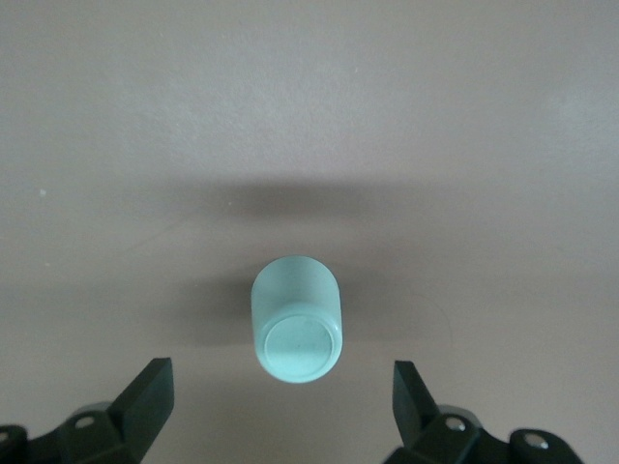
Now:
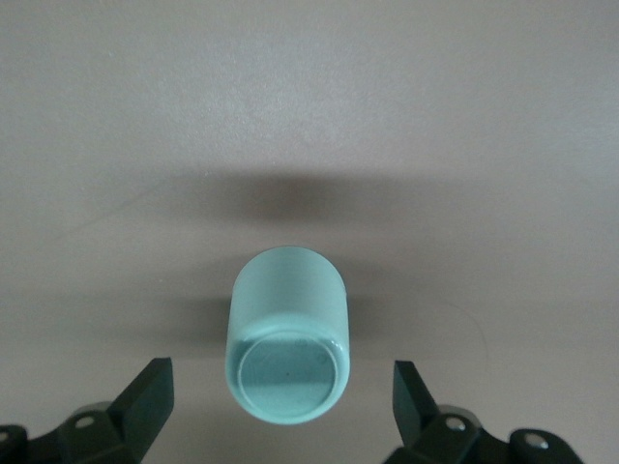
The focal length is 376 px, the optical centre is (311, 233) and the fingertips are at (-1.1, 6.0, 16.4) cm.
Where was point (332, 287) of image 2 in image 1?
[328, 286]
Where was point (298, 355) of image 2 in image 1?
[306, 332]
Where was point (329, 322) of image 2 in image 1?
[326, 310]
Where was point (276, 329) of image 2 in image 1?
[289, 315]
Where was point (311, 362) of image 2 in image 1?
[315, 336]
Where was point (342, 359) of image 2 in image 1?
[337, 335]
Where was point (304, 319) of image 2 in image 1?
[309, 308]
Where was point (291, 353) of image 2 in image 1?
[301, 331]
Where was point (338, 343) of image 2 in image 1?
[334, 324]
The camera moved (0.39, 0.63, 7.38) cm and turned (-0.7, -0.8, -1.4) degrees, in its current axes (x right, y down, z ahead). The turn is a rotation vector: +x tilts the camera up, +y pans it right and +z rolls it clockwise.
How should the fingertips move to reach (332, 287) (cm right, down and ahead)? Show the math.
In image 1: (328, 286)
Lens distortion: small
Without the rotation = (328, 286) rotated by (0.7, 0.8, 1.4) degrees = (332, 282)
Shift in y = 282 - 287 = -5 px, too small to triangulate
Depth by eye ≈ 21.2 cm
Right of the camera = (x - centre x) * depth / focal length = (332 - 311) * 21.2 / 376 = 1.2 cm
Down from the camera = (y - centre y) * depth / focal length = (287 - 233) * 21.2 / 376 = 3.0 cm
From the fingertips = (right, down, depth) - fingertips = (1.2, 3.0, 21.2) - (-1.1, 6.0, 16.4) = (2.3, -3.0, 4.8) cm
Between the fingers? no
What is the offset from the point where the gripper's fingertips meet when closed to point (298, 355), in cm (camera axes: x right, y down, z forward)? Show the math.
In image 1: (306, 332)
Lens distortion: small
Without the rotation = (306, 332) rotated by (0.7, 0.8, 1.4) degrees = (309, 327)
Shift in y = 327 - 355 = -28 px
Pixels from centre = 327 - 233 = 94 px
Depth = (focal length * move down - pixels from centre * move ahead) / shift = (376 * 0.63 - 94 * 7.38) / (-28) = (236.88 - 693.72) / (-28) = -456.84 / (-28) = 16.3 cm
Right of the camera = (x - centre x) * depth / focal length = (298 - 311) * 16.3 / 376 = -0.6 cm
Down from the camera = (y - centre y) * depth / focal length = (355 - 233) * 16.3 / 376 = 5.3 cm
From the fingertips = (right, down, depth) - fingertips = (-0.6, 5.3, 16.3) - (-1.1, 6.0, 16.4) = (0.5, -0.7, -0.1) cm
Between the fingers? yes
